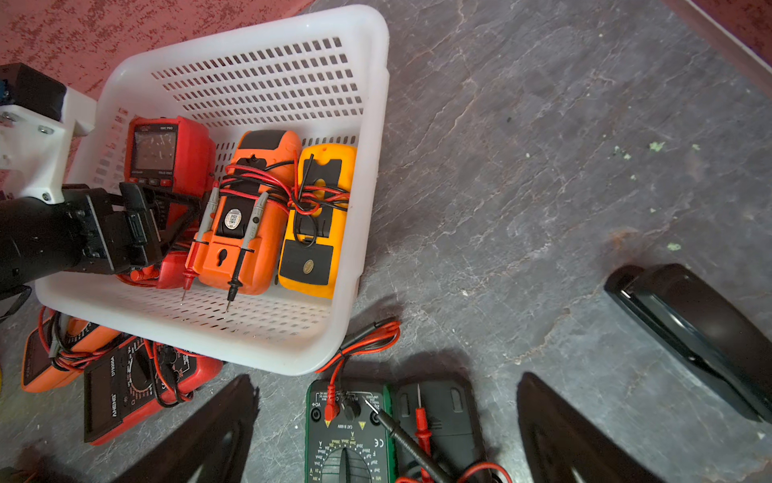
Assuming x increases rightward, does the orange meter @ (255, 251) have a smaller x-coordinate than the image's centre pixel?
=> yes
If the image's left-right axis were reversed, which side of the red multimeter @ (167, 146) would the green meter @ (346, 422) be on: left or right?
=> left
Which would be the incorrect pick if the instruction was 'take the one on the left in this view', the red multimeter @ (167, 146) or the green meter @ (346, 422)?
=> the green meter
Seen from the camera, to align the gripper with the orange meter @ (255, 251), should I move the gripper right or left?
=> left
